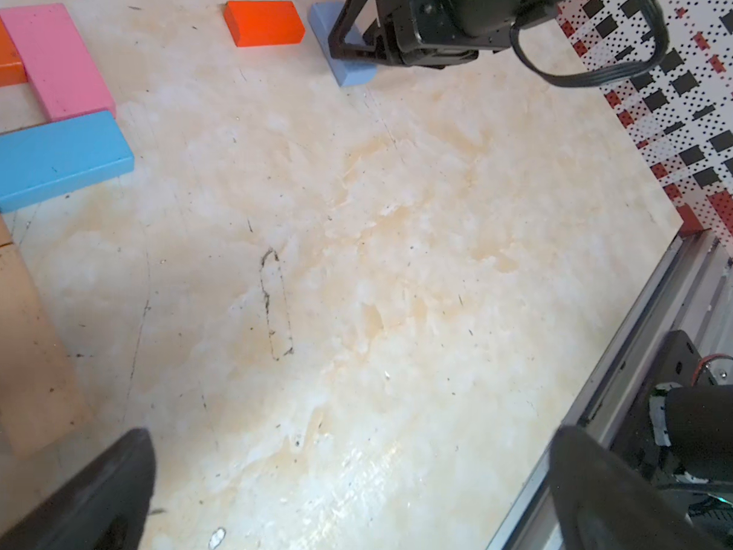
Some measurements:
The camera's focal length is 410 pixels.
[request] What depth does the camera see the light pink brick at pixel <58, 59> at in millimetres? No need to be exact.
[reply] ~201 millimeters
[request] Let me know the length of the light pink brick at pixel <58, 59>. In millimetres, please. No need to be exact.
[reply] ~60 millimeters
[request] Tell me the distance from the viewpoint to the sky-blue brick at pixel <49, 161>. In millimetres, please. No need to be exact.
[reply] ~185 millimeters
